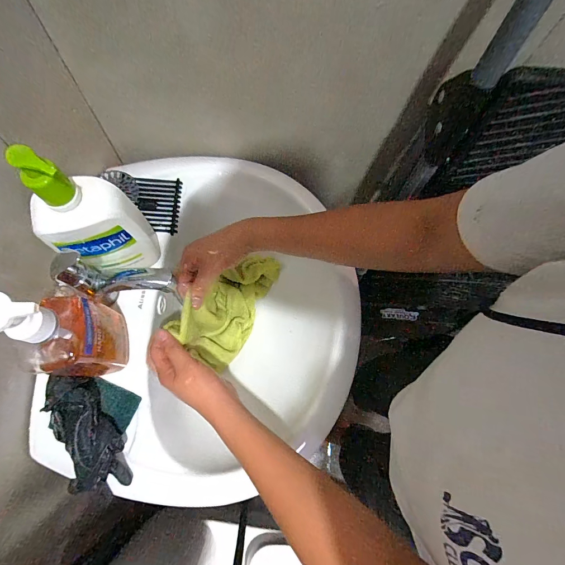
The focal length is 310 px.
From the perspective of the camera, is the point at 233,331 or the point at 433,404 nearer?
the point at 433,404

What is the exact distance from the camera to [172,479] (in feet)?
1.141

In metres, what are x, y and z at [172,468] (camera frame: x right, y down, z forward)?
(-0.131, 0.218, 0.348)

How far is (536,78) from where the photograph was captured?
1.074ft

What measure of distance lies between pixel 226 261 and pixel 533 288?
0.309 m

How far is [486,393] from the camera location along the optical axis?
223mm

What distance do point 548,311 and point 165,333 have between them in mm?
340

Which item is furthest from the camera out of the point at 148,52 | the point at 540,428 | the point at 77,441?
the point at 148,52

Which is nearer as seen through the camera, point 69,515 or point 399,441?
point 399,441

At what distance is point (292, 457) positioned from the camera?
0.301 m

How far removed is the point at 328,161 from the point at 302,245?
232 mm

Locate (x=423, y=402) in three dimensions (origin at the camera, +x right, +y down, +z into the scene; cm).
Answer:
(12.5, 10.7, 28.1)

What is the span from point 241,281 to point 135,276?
0.188m

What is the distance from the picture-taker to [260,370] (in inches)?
18.93

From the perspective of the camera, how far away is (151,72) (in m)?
0.391

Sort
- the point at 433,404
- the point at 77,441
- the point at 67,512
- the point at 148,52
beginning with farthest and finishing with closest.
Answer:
the point at 67,512 > the point at 148,52 > the point at 77,441 > the point at 433,404

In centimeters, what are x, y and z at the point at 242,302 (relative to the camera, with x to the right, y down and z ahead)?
(-6.8, 3.3, 50.4)

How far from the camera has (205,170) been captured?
18.72 inches

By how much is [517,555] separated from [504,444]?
0.056 meters

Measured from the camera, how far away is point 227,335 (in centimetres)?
47.8

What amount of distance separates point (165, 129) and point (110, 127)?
0.084 m

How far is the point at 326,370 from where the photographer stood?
0.415 meters

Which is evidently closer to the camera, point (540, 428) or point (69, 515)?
point (540, 428)
